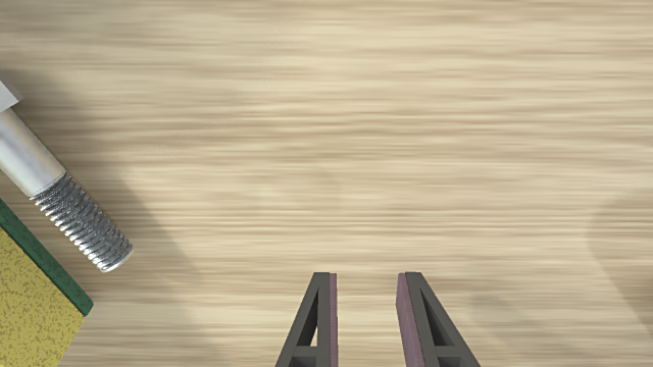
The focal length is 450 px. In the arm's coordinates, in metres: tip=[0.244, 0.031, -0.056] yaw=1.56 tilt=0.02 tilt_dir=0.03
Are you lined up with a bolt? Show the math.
Bolt: pixel (56, 188)
Spot straight below the gripper: (362, 242)
Error right in the image ≈ -0.084 m
Error up in the image ≈ 0.029 m
Image right, in the arm's axes = (cos(yaw), sin(yaw)) = (cos(1.56), sin(1.56)) = (0.011, 1.000)
Image up, in the arm's axes = (-sin(yaw), cos(yaw)) = (-1.000, 0.011)
Move = error right × image right + error up × image up = -0.084 × (0.011, 1.000) + 0.029 × (-1.000, 0.011) = (-0.030, -0.084) m
Goal = tip + move = (0.244, 0.031) + (-0.030, -0.084) = (0.214, -0.053) m
Length of the move = √((-0.030)² + (-0.084)²) = 0.089 m
Lined up (within 0.02 m)? 0.089 ≥ 0.02, so no
